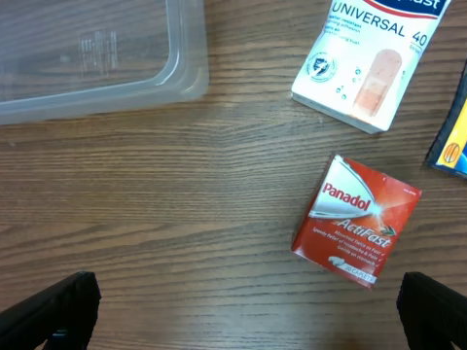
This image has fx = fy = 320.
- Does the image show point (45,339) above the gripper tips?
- No.
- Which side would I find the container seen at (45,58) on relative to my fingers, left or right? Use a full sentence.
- To line up with the container seen at (45,58), the gripper must shift left.
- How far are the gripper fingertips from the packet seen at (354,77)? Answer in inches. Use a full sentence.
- The distance from the fingertips to the packet seen at (354,77) is 7in.
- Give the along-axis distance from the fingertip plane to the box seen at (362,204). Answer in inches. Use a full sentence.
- The along-axis distance from the fingertips to the box seen at (362,204) works out to 6in.
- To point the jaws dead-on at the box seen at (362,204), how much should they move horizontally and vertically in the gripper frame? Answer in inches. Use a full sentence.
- Aligning the claw with the box seen at (362,204) in the gripper's frame takes 4in right and 2in down.
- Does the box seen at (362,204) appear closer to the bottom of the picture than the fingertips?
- No.
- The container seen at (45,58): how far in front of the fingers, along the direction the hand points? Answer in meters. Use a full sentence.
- The approach-axis offset between the TCP and the container seen at (45,58) is 0.27m.
